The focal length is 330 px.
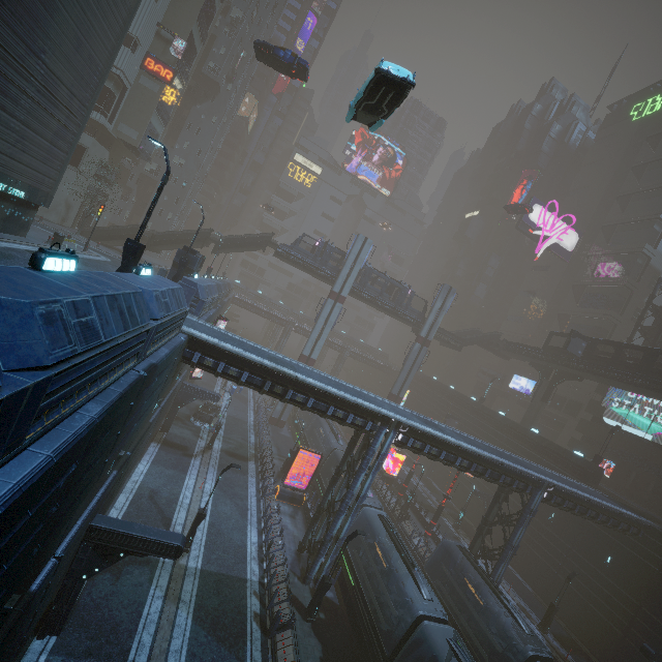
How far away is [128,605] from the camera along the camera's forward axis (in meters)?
15.1

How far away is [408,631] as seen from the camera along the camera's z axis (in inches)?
628

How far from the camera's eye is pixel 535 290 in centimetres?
6950

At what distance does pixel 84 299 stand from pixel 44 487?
3.18m

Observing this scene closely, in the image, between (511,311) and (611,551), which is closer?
(611,551)

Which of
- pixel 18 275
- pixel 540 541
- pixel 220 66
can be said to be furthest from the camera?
pixel 220 66

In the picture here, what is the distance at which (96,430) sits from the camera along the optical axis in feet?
22.3

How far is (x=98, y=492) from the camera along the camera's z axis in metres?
12.6

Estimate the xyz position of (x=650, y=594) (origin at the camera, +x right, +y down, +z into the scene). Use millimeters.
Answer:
(25397, 20952, 26344)

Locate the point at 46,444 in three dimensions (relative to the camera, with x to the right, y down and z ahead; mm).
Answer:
(-4540, 1805, 5273)

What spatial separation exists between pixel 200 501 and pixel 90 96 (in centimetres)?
2677

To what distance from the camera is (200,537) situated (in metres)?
20.6

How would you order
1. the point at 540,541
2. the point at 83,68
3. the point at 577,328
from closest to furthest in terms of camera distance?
1. the point at 83,68
2. the point at 540,541
3. the point at 577,328

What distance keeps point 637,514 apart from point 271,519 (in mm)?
30987

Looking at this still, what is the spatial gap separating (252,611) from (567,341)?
145 feet

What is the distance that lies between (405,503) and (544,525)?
14408 mm

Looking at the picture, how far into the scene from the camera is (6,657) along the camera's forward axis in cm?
873

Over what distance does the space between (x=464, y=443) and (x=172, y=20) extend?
5405cm

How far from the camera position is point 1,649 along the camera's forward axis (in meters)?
7.54

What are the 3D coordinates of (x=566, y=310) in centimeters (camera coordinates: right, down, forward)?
(4326, -371, 6084)

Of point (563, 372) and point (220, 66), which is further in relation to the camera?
point (220, 66)

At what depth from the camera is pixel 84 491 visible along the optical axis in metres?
8.52

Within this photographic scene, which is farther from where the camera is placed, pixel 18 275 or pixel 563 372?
pixel 563 372
